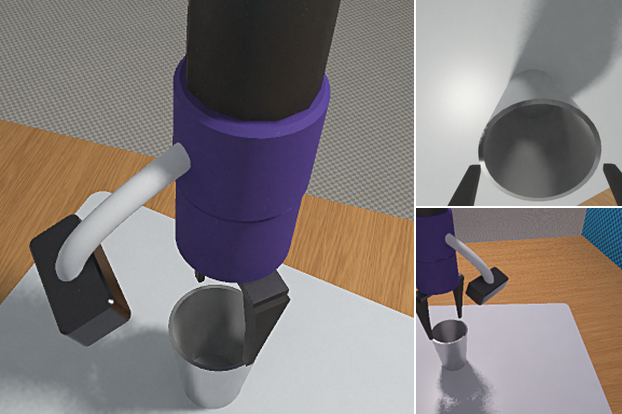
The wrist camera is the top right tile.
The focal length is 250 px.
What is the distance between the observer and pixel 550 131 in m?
0.212

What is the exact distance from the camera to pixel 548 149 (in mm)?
195

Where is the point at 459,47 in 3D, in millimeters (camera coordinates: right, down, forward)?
(-51, -47, 213)

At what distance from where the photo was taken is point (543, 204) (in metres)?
0.284

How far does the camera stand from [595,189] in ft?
0.901

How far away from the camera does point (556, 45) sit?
0.211 meters

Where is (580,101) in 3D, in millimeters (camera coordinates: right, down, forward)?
(57, -1, 232)

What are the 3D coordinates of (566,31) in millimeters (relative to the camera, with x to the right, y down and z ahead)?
(39, -59, 207)

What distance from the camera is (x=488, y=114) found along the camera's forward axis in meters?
0.238

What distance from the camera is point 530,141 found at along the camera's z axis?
207 mm

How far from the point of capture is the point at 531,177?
0.173 meters

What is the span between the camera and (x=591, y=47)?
0.695 ft
